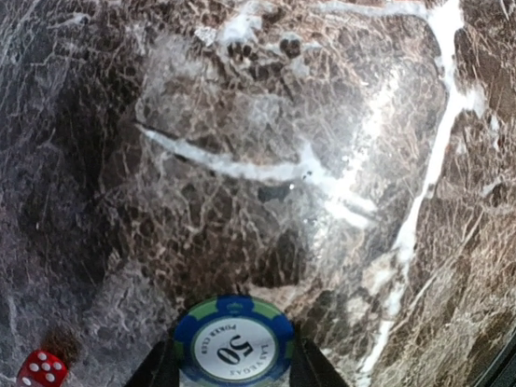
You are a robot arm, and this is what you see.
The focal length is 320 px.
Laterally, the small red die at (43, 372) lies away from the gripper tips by 6.8 centimeters left.
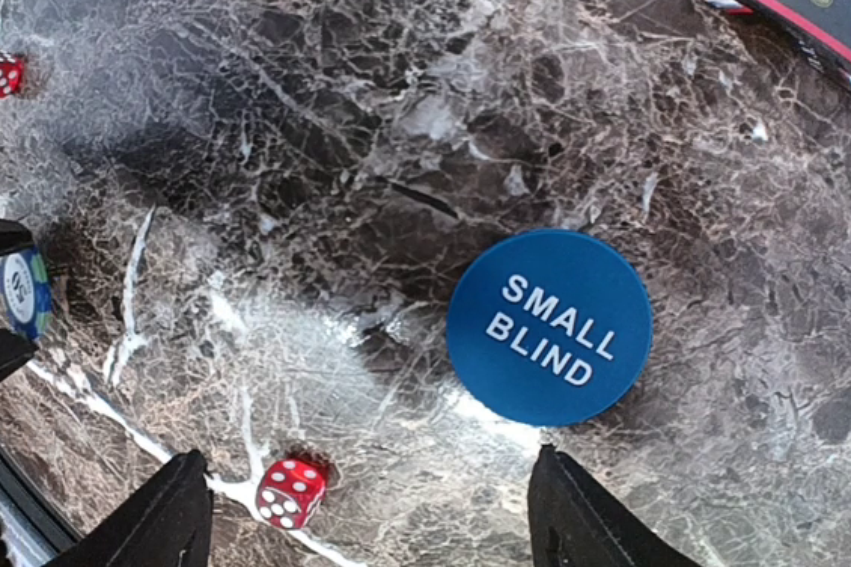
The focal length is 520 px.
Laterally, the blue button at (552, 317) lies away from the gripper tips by 4.1 centimeters right.
